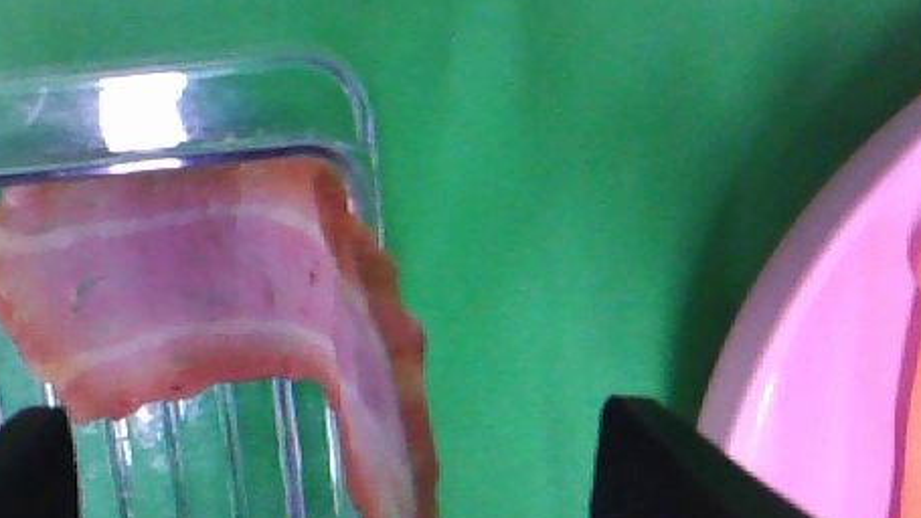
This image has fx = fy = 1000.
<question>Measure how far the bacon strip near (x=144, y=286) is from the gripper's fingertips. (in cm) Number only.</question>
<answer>7.0</answer>
